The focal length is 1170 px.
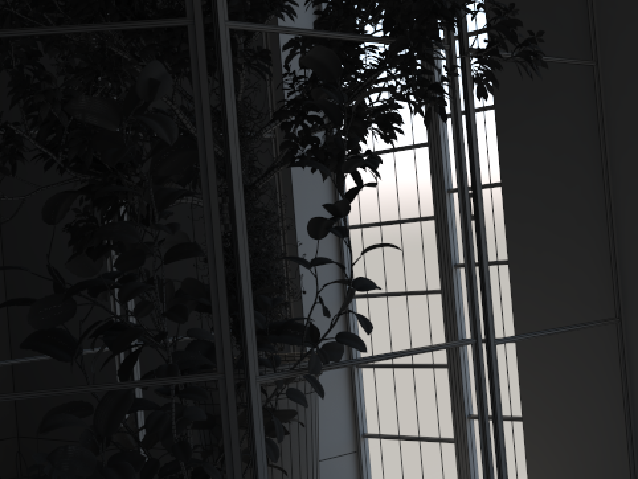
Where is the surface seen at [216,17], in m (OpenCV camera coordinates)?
(-0.32, -0.69, 3.68)

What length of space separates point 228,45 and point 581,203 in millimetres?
2145

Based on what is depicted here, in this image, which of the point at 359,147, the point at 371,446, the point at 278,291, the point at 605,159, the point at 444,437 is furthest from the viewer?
the point at 371,446

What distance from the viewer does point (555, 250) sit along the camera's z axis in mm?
5331

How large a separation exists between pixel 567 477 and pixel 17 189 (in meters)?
5.48

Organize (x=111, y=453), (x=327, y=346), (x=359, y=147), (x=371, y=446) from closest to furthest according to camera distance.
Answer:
(x=327, y=346)
(x=359, y=147)
(x=371, y=446)
(x=111, y=453)

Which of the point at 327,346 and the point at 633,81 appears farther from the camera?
the point at 633,81

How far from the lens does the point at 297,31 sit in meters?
3.90

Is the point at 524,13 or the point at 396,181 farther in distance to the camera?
the point at 396,181

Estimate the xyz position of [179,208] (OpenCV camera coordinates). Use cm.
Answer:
(-91, -20, 778)

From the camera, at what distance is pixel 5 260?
9.51 m

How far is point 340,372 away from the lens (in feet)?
23.3

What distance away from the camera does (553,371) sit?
5.37 meters

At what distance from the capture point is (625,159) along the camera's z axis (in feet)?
16.5

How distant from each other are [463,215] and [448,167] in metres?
2.15

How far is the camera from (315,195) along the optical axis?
7077 mm

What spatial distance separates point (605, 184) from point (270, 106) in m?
2.54

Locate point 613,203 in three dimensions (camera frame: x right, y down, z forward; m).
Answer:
(1.30, -0.16, 5.09)

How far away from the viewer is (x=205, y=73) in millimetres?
3653

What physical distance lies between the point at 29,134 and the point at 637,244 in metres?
2.55

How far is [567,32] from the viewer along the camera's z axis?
522 cm

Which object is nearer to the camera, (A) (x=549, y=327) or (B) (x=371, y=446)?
(A) (x=549, y=327)

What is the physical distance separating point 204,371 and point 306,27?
336 cm
